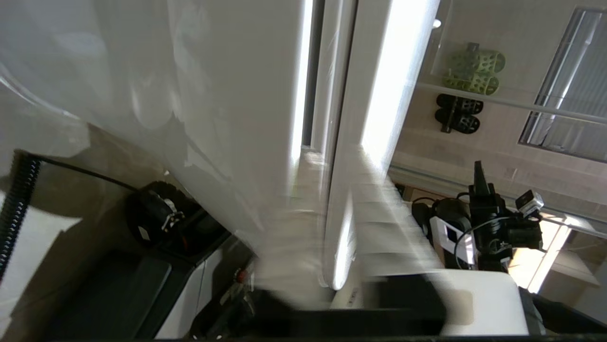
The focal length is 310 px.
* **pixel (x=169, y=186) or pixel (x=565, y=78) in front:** pixel (x=169, y=186)
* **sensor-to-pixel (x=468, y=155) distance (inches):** 65.7
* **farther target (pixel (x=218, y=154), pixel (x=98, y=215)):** pixel (x=98, y=215)
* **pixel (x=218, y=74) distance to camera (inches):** 6.9
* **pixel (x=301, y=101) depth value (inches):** 6.2
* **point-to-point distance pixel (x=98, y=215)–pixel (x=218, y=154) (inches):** 17.3
